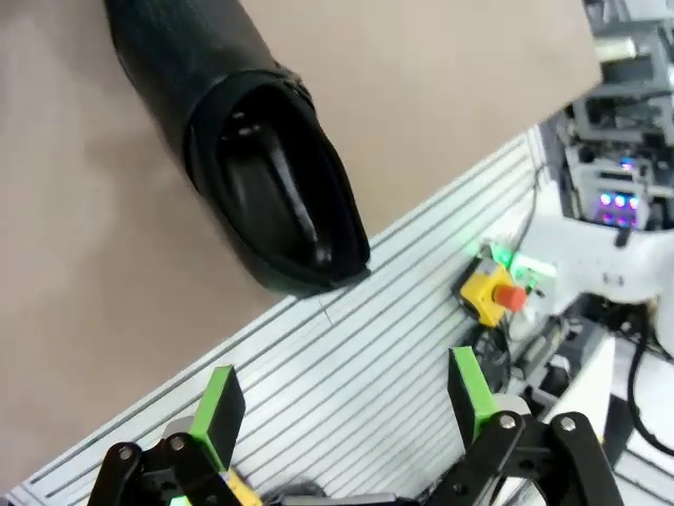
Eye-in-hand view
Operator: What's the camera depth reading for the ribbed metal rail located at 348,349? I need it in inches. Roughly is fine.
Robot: approximately 20 in
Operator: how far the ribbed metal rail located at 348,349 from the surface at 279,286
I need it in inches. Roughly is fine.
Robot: approximately 13 in
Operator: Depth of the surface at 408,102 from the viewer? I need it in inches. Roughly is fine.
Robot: approximately 12 in
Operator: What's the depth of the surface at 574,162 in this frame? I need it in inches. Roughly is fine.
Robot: approximately 84 in
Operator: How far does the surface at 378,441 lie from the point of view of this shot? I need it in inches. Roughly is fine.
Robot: approximately 23 in
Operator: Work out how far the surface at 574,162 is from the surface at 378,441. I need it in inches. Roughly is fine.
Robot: approximately 93 in
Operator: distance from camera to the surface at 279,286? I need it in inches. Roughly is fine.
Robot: approximately 8 in
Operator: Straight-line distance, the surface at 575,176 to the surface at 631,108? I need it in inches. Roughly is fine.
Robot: approximately 25 in
